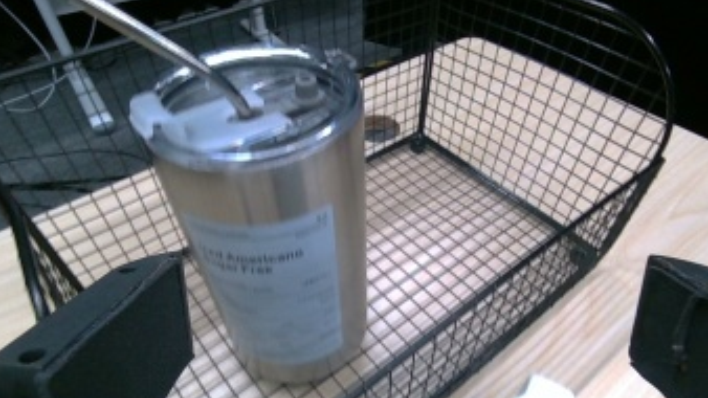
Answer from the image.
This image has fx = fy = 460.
Input: How wide do my fingers need to spread to hold the tall steel tumbler near 262,174? Round it.
Output: Side to side, the width of the tall steel tumbler near 262,174 is about 3 inches.
Input: Which is more close to camera, the tall steel tumbler near 262,174 or the basket near 512,204?
Output: Between the tall steel tumbler near 262,174 and the basket near 512,204, the one that comes first in depth is the tall steel tumbler.
Input: What length does the tall steel tumbler near 262,174 have? Round it.
Output: The overall length of the tall steel tumbler near 262,174 works out to 7 inches.
Input: How far away from the viewer does the white label near 269,262 sit? Round it.
Output: The distance from the camera to the white label near 269,262 comes out to 7 inches.
Input: How far do you reckon the basket near 512,204 is from the tall steel tumbler near 262,174? Round it.
Output: Between the basket near 512,204 and the tall steel tumbler near 262,174, the distance is 11 inches.
